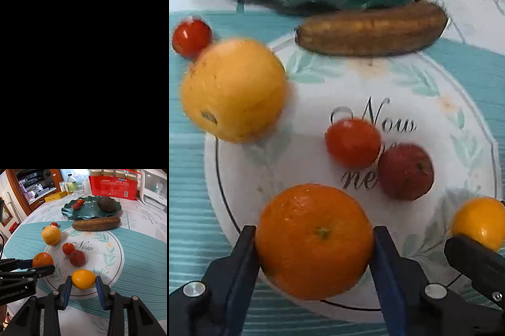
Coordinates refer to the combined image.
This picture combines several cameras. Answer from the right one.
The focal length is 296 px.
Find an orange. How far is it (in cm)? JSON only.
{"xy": [315, 241], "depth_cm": 9.8}
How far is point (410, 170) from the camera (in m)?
0.148
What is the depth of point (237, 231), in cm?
14.5
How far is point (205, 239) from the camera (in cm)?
14.0
